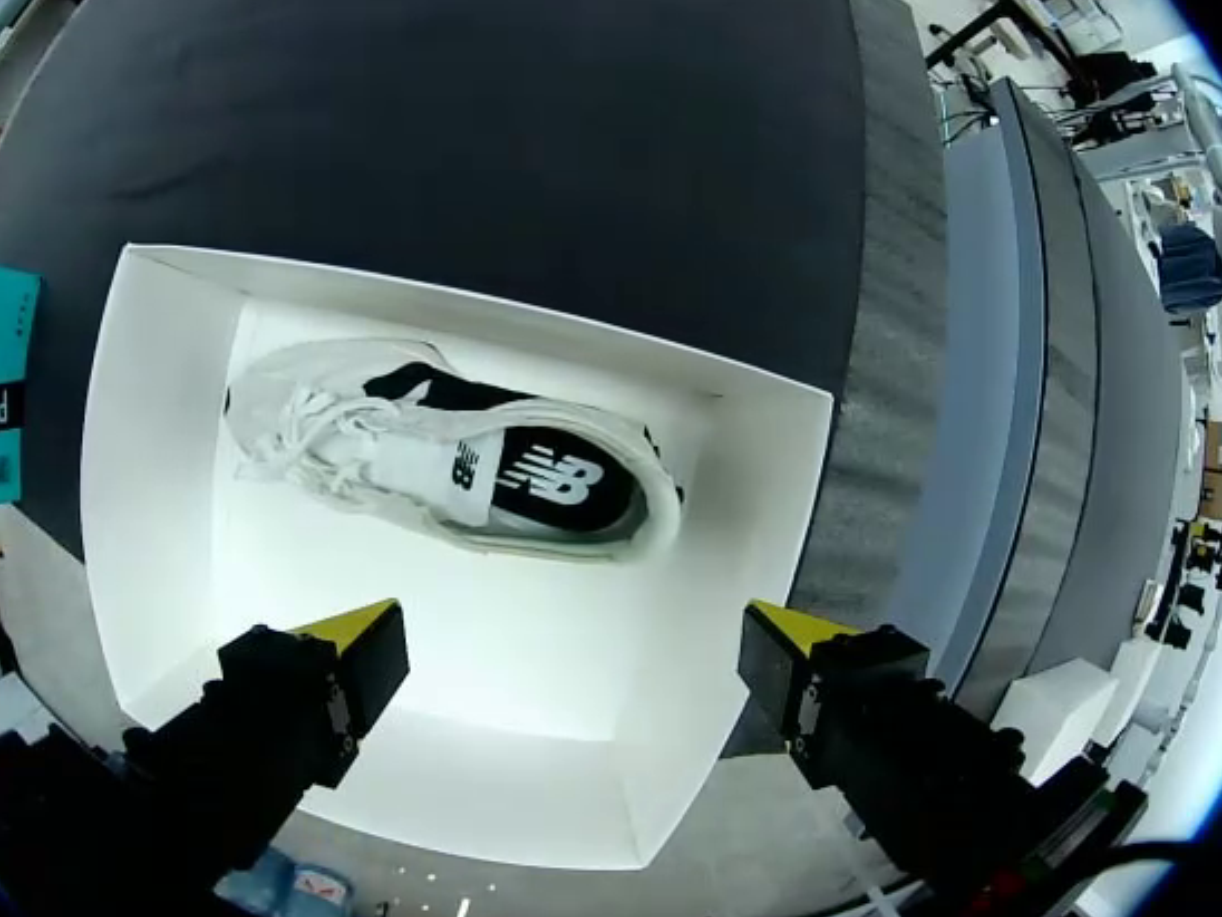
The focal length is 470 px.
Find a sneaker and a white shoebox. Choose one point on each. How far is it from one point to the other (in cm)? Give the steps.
Sneaker: pixel (478, 465), depth ≈ 22.4 cm
White shoebox: pixel (551, 732), depth ≈ 33.1 cm
Difference across the image ≈ 23.4 cm
Depth difference = 33.1 - 22.4 = 10.7 cm
Distance = √(difference across the image² + depth difference²) = √(23.4² + 10.7²) = 25.7 cm
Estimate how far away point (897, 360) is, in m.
0.35
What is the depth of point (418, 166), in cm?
30.0
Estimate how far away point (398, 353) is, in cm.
26.9
